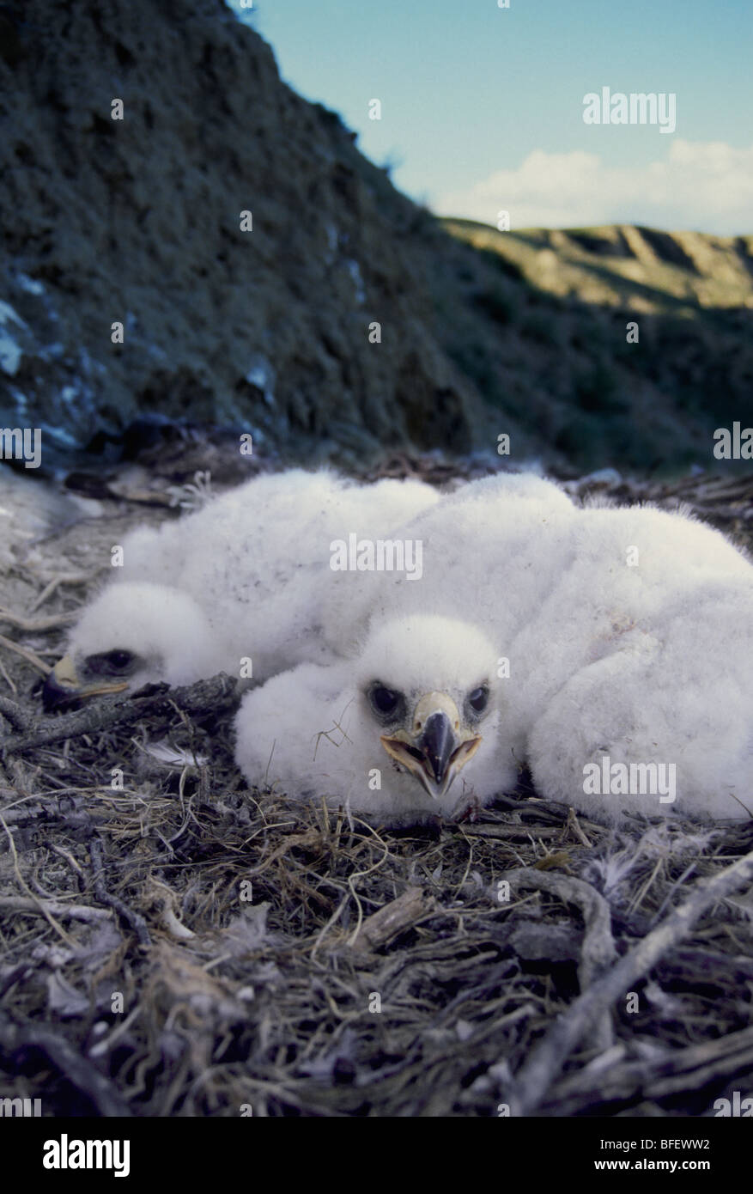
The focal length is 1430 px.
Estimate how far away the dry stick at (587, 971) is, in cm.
49.9
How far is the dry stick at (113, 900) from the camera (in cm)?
52.9
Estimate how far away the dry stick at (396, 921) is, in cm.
52.3
